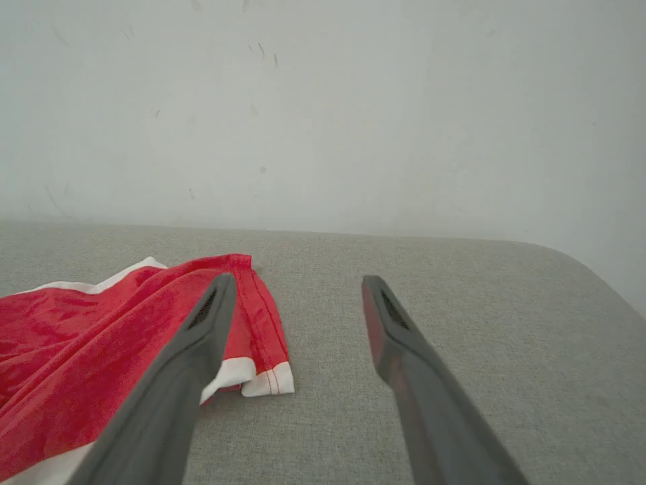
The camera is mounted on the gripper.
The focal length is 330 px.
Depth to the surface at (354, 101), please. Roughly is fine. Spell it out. forty-six centimetres
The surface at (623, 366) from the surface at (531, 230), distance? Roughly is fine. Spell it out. thirty-three centimetres
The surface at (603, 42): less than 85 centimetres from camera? yes
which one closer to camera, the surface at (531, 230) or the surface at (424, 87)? the surface at (424, 87)
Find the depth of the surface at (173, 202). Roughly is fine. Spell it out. fifty-six centimetres
